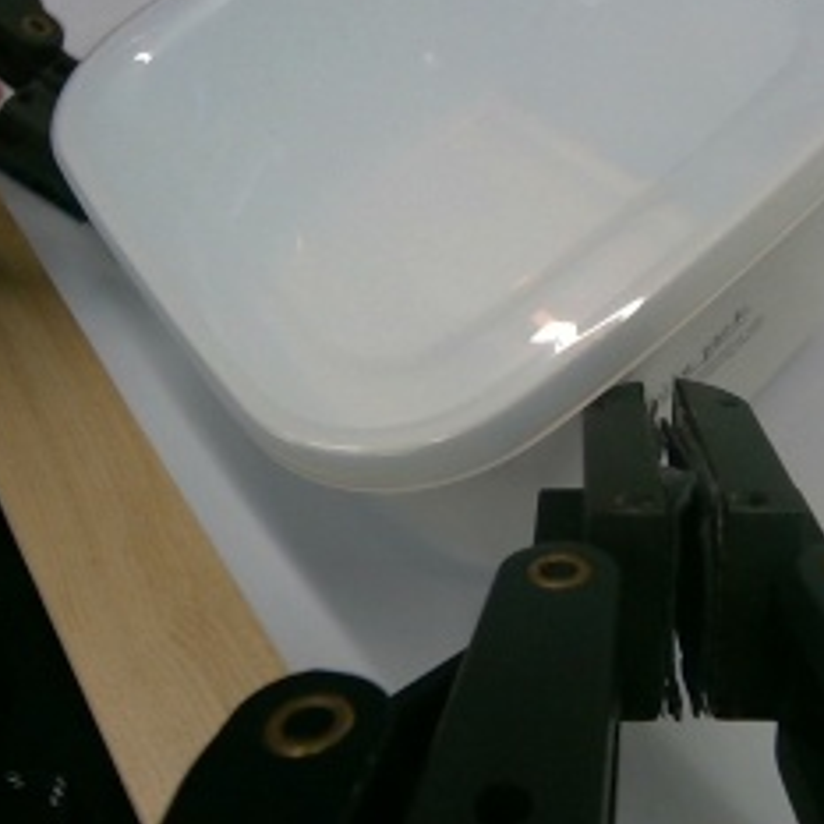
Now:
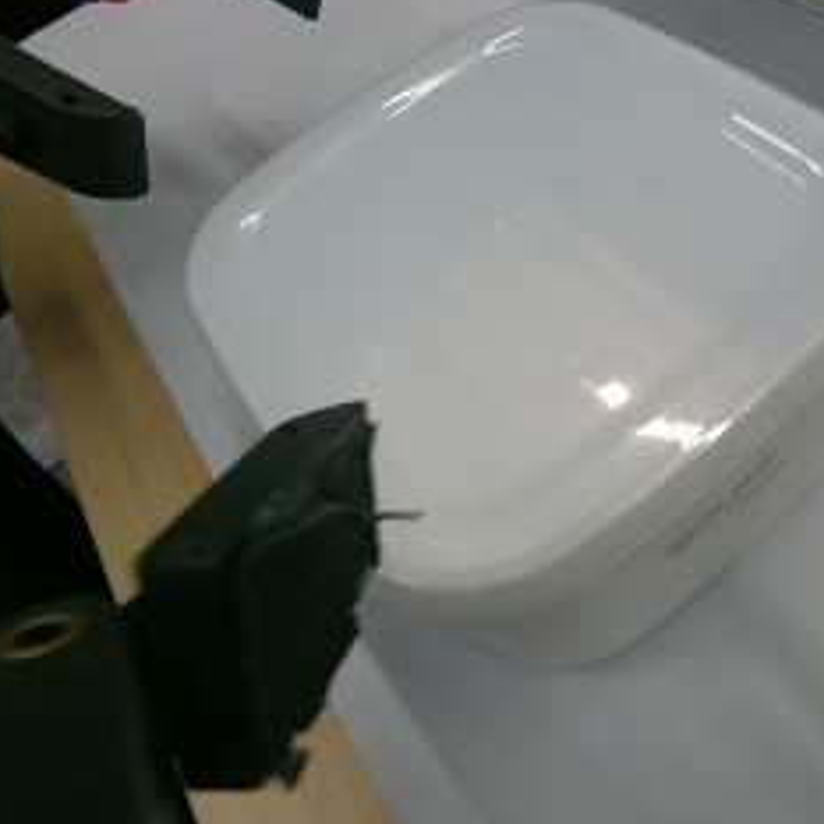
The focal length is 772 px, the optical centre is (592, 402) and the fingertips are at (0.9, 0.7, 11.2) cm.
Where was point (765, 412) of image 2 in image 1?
[718, 261]
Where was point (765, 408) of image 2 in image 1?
[718, 257]
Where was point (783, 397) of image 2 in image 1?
[741, 243]
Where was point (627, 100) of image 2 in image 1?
out of view
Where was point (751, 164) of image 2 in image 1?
out of view
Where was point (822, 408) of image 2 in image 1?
[788, 273]
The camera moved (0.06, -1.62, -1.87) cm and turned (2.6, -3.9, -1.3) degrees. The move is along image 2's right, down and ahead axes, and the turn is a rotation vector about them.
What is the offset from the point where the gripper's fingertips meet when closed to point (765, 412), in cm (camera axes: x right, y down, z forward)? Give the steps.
Match in image 1: (718, 261)
Lens distortion: small
Corrected for the turn = (718, 261) rotated by (-2.6, 3.9, 1.3) degrees = (774, 299)
Parallax in y = 299 − 412 = -113 px
Pixels from centre = 299 − 402 = -103 px
Depth = (focal length × move down − pixels from centre × move ahead) ÷ parallax = (772 × (-1.62) − (-103) × (-1.87)) ÷ (-113) = (-1250.64 − 192.61) ÷ (-113) = -1443.25 ÷ (-113) = 12.8 cm
Right of the camera = (x − centre x) × depth ÷ focal length = (765 − 592) × 12.8 ÷ 772 = 2.9 cm
Down from the camera = (y − centre y) × depth ÷ focal length = (412 − 402) × 12.8 ÷ 772 = 0.2 cm
From the fingertips = (right, down, depth) − fingertips = (2.9, 0.2, 12.8) − (0.9, 0.7, 11.2) = (2.0, -0.5, 1.6) cm
Between the fingers? no
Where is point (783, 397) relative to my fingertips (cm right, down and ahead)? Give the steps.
Match in image 1: (741, 243)
Lens distortion: small
Corrected for the turn = (741, 243) rotated by (-2.6, 3.9, 1.3) degrees = (798, 281)
Parallax in y = 281 − 397 = -116 px
Pixels from centre = 281 − 402 = -121 px
Depth = (focal length × move down − pixels from centre × move ahead) ÷ parallax = (772 × (-1.62) − (-121) × (-1.87)) ÷ (-116) = (-1250.64 − 226.27) ÷ (-116) = -1476.91 ÷ (-116) = 12.7 cm
Right of the camera = (x − centre x) × depth ÷ focal length = (783 − 592) × 12.7 ÷ 772 = 3.1 cm
Down from the camera = (y − centre y) × depth ÷ focal length = (397 − 402) × 12.7 ÷ 772 = -0.1 cm
From the fingertips = (right, down, depth) − fingertips = (3.1, -0.1, 12.7) − (0.9, 0.7, 11.2) = (2.2, -0.8, 1.5) cm
Between the fingers? no
